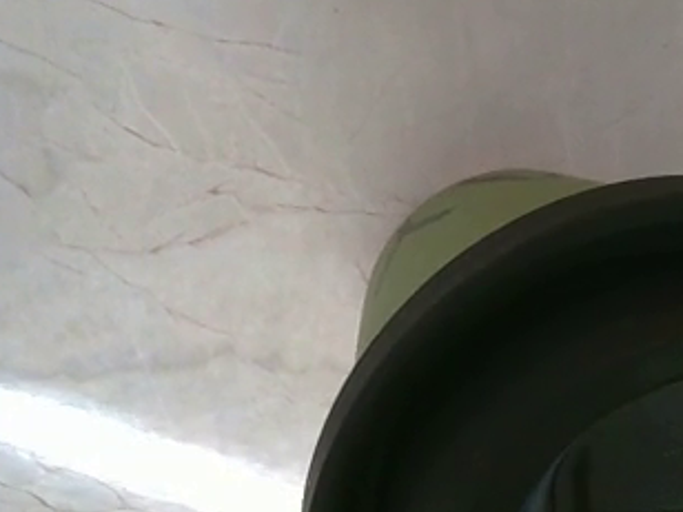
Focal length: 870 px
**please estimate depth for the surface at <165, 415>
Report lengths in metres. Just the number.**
0.21

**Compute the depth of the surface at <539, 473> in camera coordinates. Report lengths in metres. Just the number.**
0.08

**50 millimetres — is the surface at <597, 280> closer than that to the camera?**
nope

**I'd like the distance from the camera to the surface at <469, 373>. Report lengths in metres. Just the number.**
0.09

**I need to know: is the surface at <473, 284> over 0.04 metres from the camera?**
yep

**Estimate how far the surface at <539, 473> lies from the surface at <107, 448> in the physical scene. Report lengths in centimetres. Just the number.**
15

